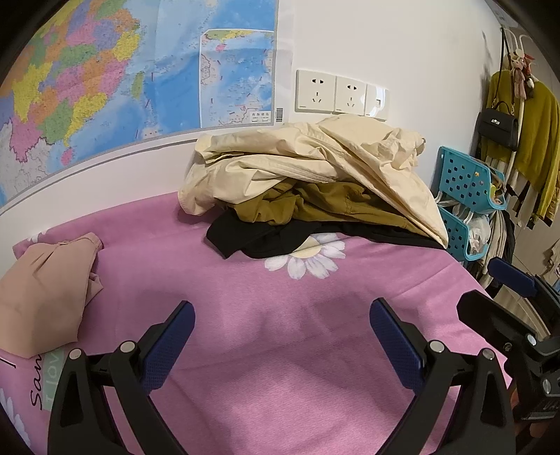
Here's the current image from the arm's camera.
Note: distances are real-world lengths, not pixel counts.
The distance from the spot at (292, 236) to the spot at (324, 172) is 0.107 m.
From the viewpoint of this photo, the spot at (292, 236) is 0.319 m away.
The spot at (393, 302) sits 0.247 m from the camera.
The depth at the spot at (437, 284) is 0.268 m.
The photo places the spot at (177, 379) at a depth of 0.166 m.
